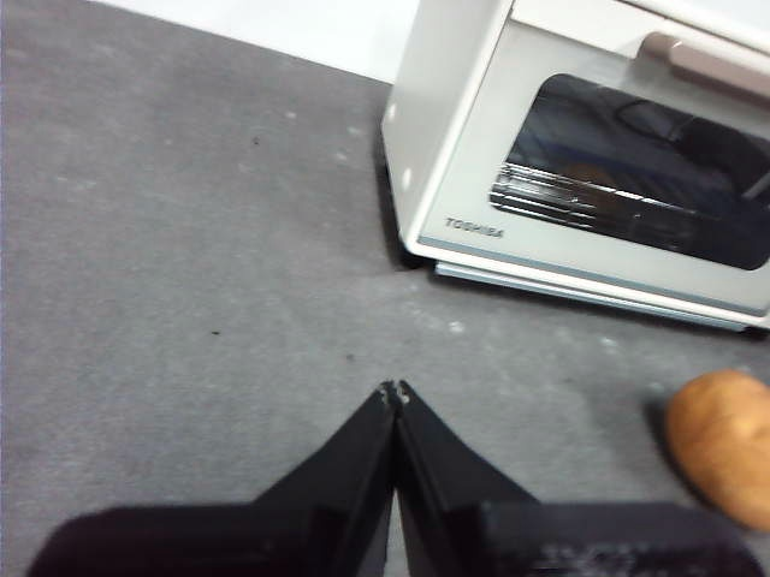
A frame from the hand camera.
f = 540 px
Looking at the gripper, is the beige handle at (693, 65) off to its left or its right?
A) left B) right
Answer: B
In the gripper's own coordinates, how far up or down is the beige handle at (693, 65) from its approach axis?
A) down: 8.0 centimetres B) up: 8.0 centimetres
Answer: B
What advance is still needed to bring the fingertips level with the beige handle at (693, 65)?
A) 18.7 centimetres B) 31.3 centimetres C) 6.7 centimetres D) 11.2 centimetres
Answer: A
